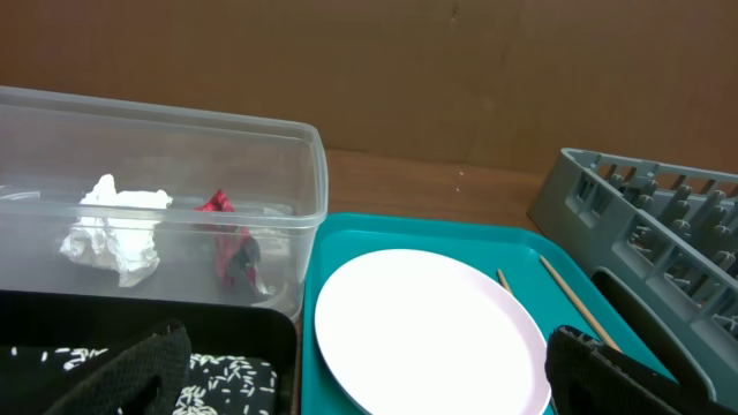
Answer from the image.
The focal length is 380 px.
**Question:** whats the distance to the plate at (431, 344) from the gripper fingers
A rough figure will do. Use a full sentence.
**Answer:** The gap between the jaw tips and the plate at (431, 344) is about 9in.

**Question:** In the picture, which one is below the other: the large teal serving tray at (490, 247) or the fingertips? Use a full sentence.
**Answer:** The fingertips appear below the large teal serving tray at (490, 247) in the picture.

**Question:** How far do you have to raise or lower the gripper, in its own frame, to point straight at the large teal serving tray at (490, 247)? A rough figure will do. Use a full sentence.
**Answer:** The gripper's vertical error to the large teal serving tray at (490, 247), expressed in its own frame, is 7in down.

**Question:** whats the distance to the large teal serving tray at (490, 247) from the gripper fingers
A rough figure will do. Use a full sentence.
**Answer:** The gap between the jaw tips and the large teal serving tray at (490, 247) is about 15in.

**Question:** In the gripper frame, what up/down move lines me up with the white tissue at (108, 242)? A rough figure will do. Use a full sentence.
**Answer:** For the arm to point straight at the white tissue at (108, 242), its up/down shift in the gripper's own frame is 2in down.

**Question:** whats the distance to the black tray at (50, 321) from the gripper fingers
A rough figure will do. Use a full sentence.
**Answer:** The gap between the jaw tips and the black tray at (50, 321) is about 10in.

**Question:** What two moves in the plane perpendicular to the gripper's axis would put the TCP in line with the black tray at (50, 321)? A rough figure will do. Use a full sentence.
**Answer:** To line the gripper up with the black tray at (50, 321) in its own frame, it should move 8in left and 4in down.

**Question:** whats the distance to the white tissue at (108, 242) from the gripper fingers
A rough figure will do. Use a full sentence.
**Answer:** The gap between the jaw tips and the white tissue at (108, 242) is about 9in.

